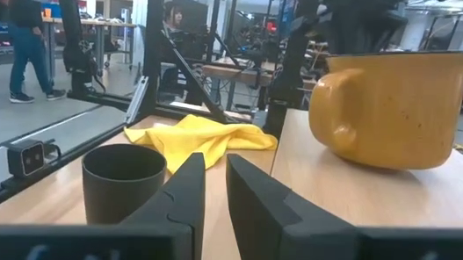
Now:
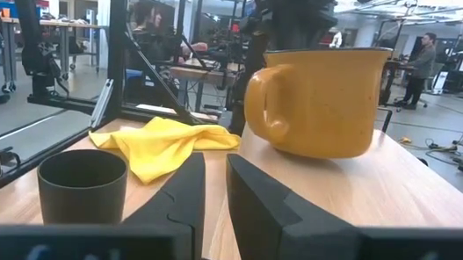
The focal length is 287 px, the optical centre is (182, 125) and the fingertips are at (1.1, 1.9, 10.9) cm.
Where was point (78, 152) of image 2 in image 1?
[116, 146]
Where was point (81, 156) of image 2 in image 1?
[121, 150]
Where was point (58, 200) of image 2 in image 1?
[100, 191]
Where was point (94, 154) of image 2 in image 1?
[133, 148]
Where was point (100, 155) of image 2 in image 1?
[139, 149]
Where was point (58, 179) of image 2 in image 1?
[101, 171]
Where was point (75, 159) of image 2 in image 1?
[117, 152]
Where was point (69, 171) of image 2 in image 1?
[113, 164]
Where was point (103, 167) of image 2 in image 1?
[144, 161]
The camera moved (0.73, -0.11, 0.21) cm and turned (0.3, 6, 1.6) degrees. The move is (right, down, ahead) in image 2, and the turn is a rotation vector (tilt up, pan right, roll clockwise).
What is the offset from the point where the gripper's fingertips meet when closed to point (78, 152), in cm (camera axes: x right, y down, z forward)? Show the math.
Match in image 1: (116, 146)
Lens distortion: small
Corrected for the turn = (116, 146) rotated by (-0.3, -6, -1.6) degrees = (84, 150)
Shift in x = 84 − 78 = 6 px, too small to triangulate
Depth ≈ 28.0 cm
Right of the camera = (x − centre x) × depth ÷ focal length = (78 − 182) × 28.0 ÷ 287 = -10.1 cm
Down from the camera = (y − centre y) × depth ÷ focal length = (152 − 125) × 28.0 ÷ 287 = 2.6 cm
Offset = (right, down, depth) − fingertips = (-10.1, 2.6, 28.0) − (1.1, 1.9, 10.9) = (-11.2, 0.7, 17.1) cm
Would the fingertips close on that exact spot? no
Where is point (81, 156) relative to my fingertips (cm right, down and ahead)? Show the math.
Match in image 1: (121, 150)
Lens distortion: small
Corrected for the turn = (121, 150) rotated by (-0.3, -6, -1.6) degrees = (89, 154)
Shift in x = 89 − 81 = 8 px, too small to triangulate
Depth ≈ 28.1 cm
Right of the camera = (x − centre x) × depth ÷ focal length = (81 − 182) × 28.1 ÷ 287 = -9.9 cm
Down from the camera = (y − centre y) × depth ÷ focal length = (156 − 125) × 28.1 ÷ 287 = 3.0 cm
Offset = (right, down, depth) − fingertips = (-9.9, 3.0, 28.1) − (1.1, 1.9, 10.9) = (-11.0, 1.1, 17.2) cm
Would the fingertips close on that exact spot? no
